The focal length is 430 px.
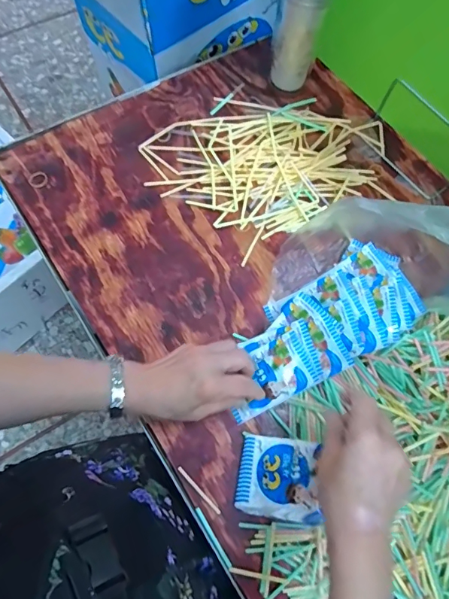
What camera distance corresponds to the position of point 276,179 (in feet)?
1.88

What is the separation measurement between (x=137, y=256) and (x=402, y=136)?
42.0 centimetres

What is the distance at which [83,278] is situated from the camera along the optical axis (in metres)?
0.53

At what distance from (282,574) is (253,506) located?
70 millimetres

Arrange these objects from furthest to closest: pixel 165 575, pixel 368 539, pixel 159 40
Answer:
pixel 159 40 > pixel 165 575 > pixel 368 539

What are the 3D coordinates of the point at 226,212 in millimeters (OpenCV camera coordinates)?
(4, -113, 561)

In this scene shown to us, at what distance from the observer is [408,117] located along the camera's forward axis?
0.59 metres

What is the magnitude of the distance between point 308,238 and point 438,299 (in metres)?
0.17

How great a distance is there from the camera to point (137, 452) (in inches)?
19.63

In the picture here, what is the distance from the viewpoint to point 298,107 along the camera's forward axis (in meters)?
0.62

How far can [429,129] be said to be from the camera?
1.922 feet

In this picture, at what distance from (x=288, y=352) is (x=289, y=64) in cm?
40.2

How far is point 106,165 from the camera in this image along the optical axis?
580 mm

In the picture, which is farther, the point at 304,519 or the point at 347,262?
the point at 347,262

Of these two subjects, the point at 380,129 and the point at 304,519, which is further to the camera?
the point at 380,129

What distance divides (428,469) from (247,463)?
183 mm

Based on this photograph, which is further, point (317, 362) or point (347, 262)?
point (347, 262)

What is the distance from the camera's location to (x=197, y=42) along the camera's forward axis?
686 mm

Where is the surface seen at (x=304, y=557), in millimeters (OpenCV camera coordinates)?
(81, 259, 431)

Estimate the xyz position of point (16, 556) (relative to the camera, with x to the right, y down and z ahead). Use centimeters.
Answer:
(-10.7, 13.3, 23.2)

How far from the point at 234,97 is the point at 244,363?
0.40 m

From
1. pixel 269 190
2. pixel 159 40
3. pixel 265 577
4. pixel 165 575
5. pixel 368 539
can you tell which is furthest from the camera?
pixel 159 40

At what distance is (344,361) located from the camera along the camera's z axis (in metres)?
0.46
